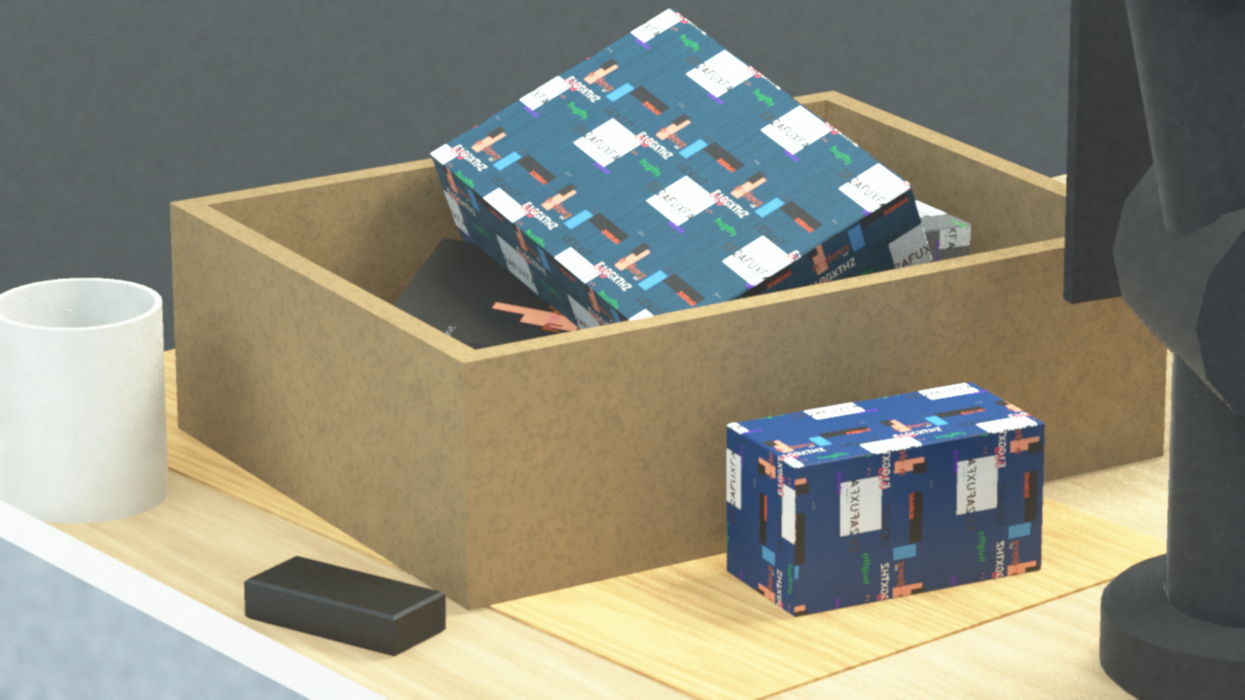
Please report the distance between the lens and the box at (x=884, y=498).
Roughly 7.3 feet.

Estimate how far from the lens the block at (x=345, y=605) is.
Its depth is about 7.1 feet.

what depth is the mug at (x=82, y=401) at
It's 7.6 feet away.

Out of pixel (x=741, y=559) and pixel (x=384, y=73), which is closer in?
Pixel (x=741, y=559) is closest.

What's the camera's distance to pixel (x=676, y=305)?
7.6 feet, roughly.

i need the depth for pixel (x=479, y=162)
8.0 feet, roughly.

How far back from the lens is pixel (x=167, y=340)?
It's about 18.2 feet away.

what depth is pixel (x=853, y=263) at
About 7.7 feet.

